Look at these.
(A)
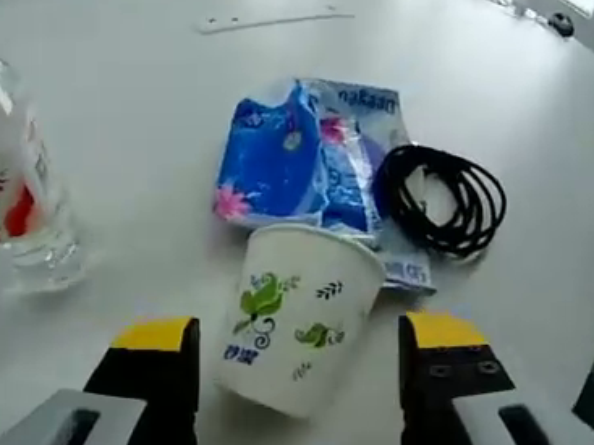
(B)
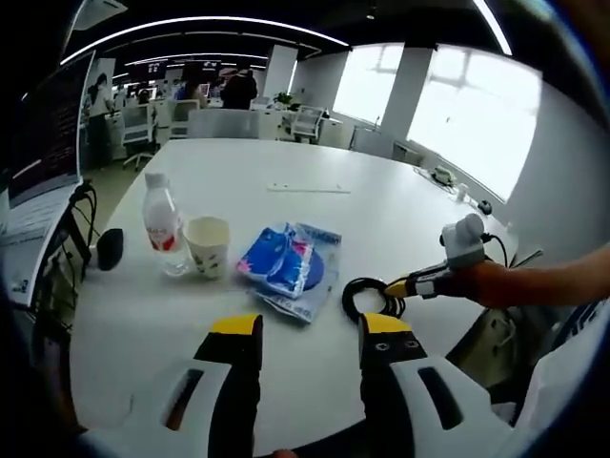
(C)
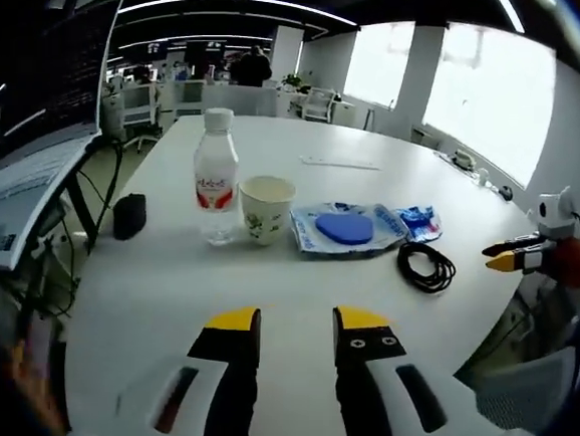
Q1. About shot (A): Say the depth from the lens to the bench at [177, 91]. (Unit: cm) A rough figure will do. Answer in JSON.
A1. {"answer_cm": 30}

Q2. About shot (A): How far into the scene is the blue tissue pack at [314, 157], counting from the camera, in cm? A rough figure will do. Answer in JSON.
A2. {"answer_cm": 22}

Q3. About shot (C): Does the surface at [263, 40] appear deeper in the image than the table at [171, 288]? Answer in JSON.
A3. {"answer": true}

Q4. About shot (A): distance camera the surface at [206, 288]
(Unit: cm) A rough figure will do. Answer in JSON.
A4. {"answer_cm": 19}

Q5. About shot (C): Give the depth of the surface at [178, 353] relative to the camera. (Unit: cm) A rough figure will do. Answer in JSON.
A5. {"answer_cm": 15}

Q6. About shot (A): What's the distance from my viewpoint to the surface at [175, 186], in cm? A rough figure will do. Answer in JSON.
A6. {"answer_cm": 23}

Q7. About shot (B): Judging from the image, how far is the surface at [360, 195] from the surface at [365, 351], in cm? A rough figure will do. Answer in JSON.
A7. {"answer_cm": 66}

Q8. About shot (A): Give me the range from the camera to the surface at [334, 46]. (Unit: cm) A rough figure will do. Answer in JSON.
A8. {"answer_cm": 41}

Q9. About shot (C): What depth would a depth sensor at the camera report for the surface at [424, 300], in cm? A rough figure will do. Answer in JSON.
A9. {"answer_cm": 25}

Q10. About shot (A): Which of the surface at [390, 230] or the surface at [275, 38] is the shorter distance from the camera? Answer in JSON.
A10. {"answer": "surface at [390, 230]"}

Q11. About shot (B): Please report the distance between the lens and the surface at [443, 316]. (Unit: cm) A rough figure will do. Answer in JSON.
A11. {"answer_cm": 32}

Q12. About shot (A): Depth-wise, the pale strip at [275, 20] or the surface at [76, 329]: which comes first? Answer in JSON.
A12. {"answer": "surface at [76, 329]"}

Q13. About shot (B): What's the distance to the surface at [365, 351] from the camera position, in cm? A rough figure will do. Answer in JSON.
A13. {"answer_cm": 7}

